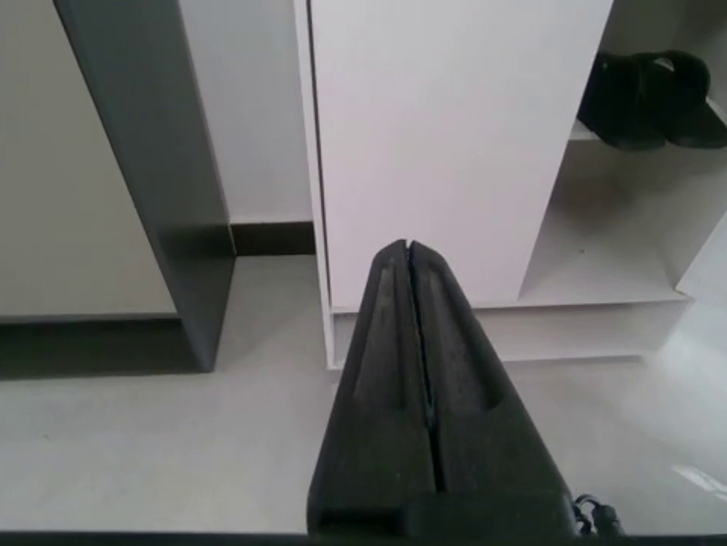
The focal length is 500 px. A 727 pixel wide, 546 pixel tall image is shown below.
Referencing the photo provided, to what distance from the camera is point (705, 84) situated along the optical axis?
0.556 meters

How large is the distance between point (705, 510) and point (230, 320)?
680mm

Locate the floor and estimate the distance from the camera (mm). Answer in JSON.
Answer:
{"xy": [112, 440], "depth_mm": 643}

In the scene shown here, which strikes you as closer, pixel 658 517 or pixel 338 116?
pixel 338 116

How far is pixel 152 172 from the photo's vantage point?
516 mm

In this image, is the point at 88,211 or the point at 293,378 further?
the point at 293,378

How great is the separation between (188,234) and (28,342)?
0.967 feet

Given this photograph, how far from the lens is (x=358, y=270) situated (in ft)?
1.866

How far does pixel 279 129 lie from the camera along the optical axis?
2.404 feet

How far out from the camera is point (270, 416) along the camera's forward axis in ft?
2.201

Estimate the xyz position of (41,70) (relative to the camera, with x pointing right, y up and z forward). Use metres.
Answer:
(-0.253, 0.159, 0.392)

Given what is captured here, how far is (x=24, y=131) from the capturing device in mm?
428

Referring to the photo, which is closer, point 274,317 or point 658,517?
point 658,517

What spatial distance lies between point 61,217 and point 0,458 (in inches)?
14.01

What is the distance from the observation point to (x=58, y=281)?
21.98 inches

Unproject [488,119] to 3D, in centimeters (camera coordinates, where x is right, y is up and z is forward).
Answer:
(11.1, 13.8, 44.7)

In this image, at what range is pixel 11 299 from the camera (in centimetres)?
57.5

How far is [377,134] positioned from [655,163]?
0.466 meters
